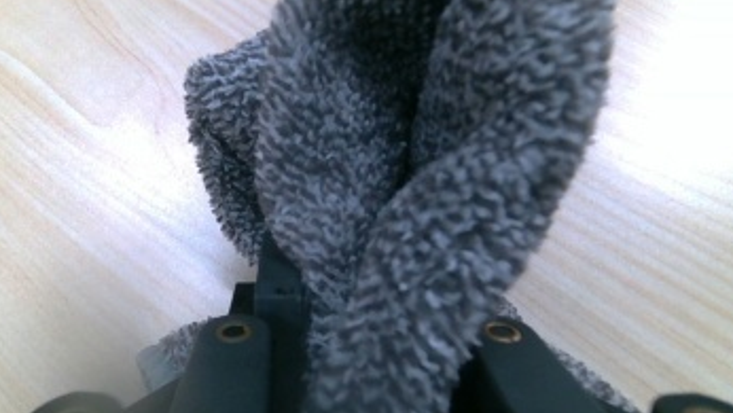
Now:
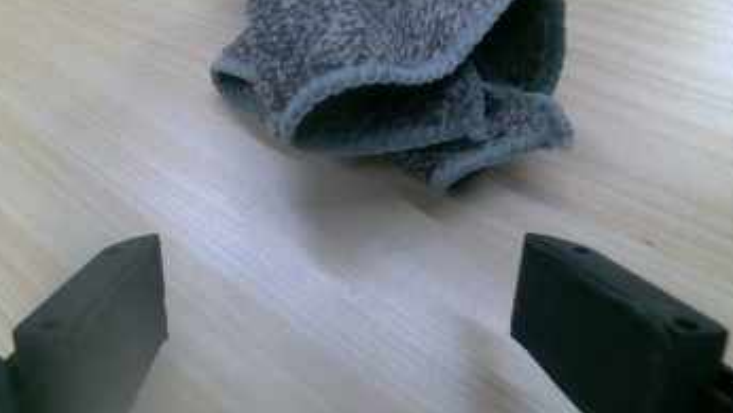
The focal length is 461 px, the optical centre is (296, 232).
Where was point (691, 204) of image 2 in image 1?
out of view
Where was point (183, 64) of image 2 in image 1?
[110, 303]
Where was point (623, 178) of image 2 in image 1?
out of view
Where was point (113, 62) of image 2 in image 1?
[5, 275]
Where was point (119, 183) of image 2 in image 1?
out of view
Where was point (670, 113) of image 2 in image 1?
out of view
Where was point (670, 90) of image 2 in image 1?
out of view
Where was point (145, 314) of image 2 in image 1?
on the gripper
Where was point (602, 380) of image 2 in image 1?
on the gripper
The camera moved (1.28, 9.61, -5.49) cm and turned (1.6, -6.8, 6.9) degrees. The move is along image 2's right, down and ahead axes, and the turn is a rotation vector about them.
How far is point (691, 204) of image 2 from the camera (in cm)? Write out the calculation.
Match in image 1: out of view, so can't triangulate
Depth by eye ≈ 13.1 cm
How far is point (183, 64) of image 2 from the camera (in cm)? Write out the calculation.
Match in image 1: (110, 303)
Lens distortion: small
Without the rotation = (110, 303) rotated by (-1.6, 6.8, -6.9) degrees = (180, 331)
Parallax in y = 331 − 64 = 267 px
Pixels from centre = 331 − 232 = 99 px
Depth = (focal length × move down − pixels from centre × move ahead) ÷ parallax = (461 × 9.61 − 99 × (-5.49)) ÷ 267 = (4430.21 − (-543.51)) ÷ 267 = 4973.72 ÷ 267 = 18.6 cm
